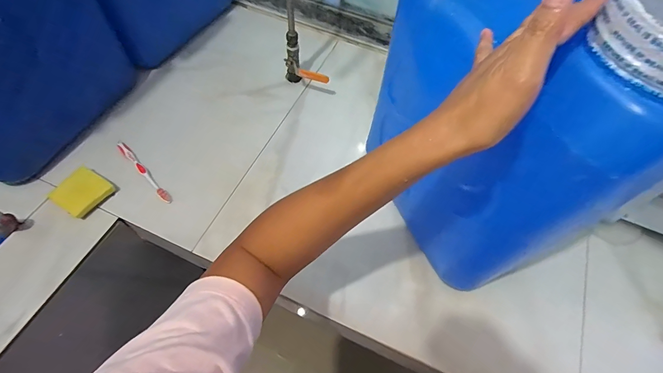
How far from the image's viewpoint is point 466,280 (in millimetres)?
519

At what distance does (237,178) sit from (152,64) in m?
0.336

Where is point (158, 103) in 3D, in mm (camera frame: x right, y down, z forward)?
(-356, -170, 712)

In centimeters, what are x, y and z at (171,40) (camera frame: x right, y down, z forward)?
(-34.9, -31.8, 75.3)

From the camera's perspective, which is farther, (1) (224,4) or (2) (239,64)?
(1) (224,4)

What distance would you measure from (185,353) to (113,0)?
2.252 feet

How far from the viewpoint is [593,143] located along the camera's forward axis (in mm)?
257

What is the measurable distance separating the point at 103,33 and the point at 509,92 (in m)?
0.696

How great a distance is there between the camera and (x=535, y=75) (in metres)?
0.204

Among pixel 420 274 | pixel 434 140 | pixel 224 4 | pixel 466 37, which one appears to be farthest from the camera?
pixel 224 4

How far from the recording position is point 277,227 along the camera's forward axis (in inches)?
12.42

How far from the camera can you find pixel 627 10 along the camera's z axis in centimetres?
22.5

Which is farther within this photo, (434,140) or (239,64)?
(239,64)

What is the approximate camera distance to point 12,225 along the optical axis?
547 millimetres

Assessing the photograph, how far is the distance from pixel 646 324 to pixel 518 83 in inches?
22.54

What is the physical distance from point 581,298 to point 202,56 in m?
0.865

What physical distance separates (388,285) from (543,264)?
26.0 centimetres

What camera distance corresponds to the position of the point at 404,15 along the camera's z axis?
1.289 feet

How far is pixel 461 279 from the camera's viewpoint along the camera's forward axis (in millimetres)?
523

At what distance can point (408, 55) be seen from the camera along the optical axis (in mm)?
409

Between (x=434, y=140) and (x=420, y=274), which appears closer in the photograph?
(x=434, y=140)

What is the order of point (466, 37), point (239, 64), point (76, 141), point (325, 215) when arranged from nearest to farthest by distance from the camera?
point (325, 215), point (466, 37), point (76, 141), point (239, 64)

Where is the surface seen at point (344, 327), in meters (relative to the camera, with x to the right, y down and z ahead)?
(0.020, 0.212, 0.521)
